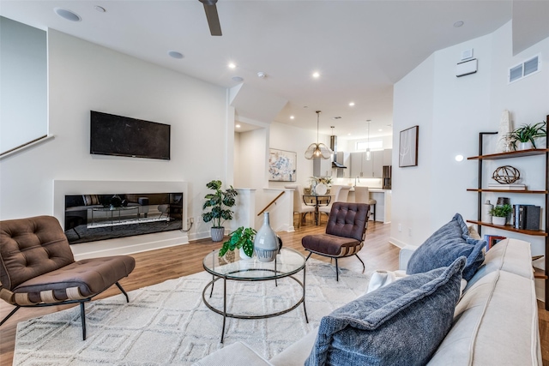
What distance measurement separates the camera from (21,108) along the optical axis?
3410 mm

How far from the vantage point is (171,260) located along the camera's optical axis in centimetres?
355

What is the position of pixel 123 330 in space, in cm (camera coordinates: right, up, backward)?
(-113, -111, -189)

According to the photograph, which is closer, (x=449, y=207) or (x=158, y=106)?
(x=449, y=207)

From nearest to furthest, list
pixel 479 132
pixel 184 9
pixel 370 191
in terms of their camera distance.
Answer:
pixel 184 9, pixel 479 132, pixel 370 191

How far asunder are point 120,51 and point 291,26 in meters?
2.55

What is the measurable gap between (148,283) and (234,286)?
0.95m

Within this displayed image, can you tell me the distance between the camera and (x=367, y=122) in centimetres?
749

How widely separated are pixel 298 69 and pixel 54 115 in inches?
136

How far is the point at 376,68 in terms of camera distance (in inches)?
158

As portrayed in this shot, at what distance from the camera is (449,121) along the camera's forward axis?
3.48 m

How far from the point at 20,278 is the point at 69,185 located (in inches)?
71.1

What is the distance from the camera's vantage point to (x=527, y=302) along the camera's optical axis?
785mm

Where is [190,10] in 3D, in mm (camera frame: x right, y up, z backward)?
(-910, 1858, -2723)

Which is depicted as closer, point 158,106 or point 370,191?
point 158,106

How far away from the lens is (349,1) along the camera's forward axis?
2.54m

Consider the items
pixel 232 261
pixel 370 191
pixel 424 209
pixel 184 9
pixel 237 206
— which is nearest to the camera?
pixel 232 261

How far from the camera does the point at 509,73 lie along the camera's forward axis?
2879 mm

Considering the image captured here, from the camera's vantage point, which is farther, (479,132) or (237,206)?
(237,206)

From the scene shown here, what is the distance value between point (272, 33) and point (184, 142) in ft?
7.83

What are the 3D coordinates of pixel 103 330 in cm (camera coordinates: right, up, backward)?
(-128, -110, -189)

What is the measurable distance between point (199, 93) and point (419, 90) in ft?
12.2

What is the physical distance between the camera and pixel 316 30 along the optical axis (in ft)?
10.1
